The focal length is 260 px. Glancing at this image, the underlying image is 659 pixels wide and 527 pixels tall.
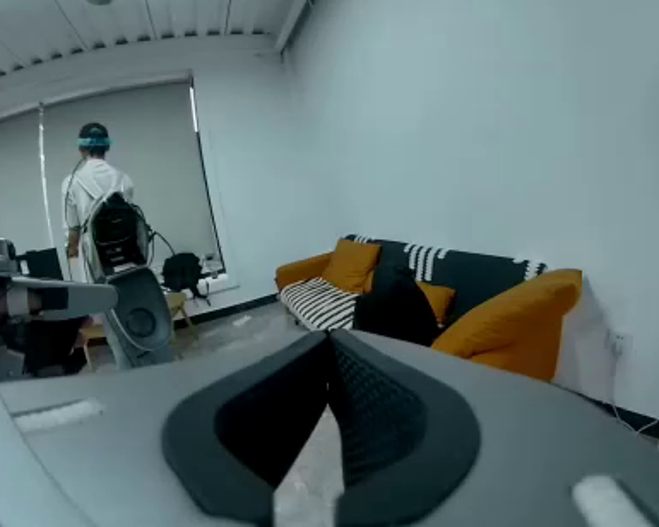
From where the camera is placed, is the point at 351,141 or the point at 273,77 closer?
the point at 351,141

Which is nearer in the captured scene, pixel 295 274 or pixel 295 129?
pixel 295 274

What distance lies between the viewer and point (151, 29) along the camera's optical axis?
1.46m

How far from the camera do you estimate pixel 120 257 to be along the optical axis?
4.150 ft

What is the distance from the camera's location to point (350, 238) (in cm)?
208.5

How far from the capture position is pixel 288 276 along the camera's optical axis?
6.618 feet

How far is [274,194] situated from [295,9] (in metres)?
1.74

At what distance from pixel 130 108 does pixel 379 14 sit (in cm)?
246.9

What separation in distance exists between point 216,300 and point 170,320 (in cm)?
117.7

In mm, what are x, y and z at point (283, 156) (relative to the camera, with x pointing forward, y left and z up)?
(2422, 473, 1066)

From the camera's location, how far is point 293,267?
202.0 centimetres

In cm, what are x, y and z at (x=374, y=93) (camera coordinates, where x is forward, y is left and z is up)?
(136.0, -28.2, 104.2)

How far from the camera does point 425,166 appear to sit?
122.6 cm

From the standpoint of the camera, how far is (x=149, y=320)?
1.31 meters

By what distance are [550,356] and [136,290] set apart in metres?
1.82

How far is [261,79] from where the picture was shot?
85.40 inches

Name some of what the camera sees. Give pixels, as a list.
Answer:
- person [91,194]

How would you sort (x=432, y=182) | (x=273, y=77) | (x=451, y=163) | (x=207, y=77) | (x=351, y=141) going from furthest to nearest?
(x=273, y=77)
(x=207, y=77)
(x=351, y=141)
(x=432, y=182)
(x=451, y=163)
